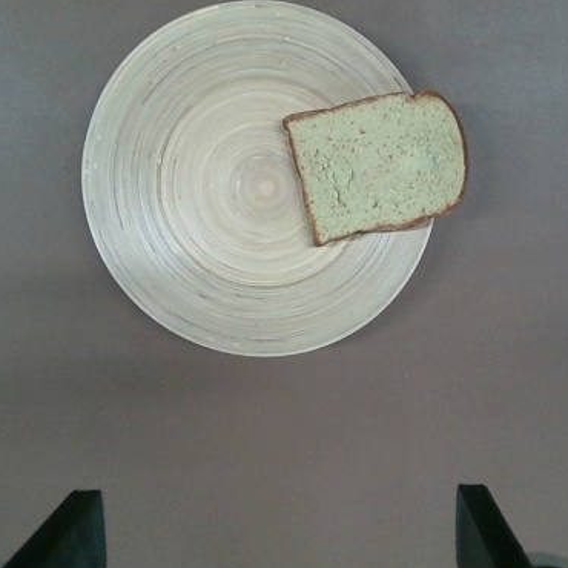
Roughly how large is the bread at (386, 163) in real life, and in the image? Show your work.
Actual span: about 14.0 cm
Edge pixels: (302, 182), (465, 146)
Span in pixels = sqrt((465 - 302)^2 + (182 - 146)^2) = 167 px
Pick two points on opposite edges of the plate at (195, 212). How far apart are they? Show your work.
Actual span: about 30.5 cm
Edge pixels: (224, 3), (280, 355)
Span in pixels = sqrt((280 - 224)^2 + (355 - 3)^2) = 356 px
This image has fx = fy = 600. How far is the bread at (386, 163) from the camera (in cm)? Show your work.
Depth = focal length * actual span / span in pixels = 600 * 14.0 / 167 = 50.3 cm
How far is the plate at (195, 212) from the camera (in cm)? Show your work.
Depth = focal length * actual span / span in pixels = 600 * 30.5 / 356 = 51.4 cm
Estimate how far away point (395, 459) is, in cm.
59.7
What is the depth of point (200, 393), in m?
0.59
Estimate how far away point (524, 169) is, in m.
0.54
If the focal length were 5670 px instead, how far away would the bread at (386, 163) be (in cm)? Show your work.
Depth = focal length * actual span / span in pixels = 5670 * 14.0 / 167 = 475.3 cm
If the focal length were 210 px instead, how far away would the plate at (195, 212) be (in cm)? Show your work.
Depth = focal length * actual span / span in pixels = 210 * 30.5 / 356 = 18.0 cm
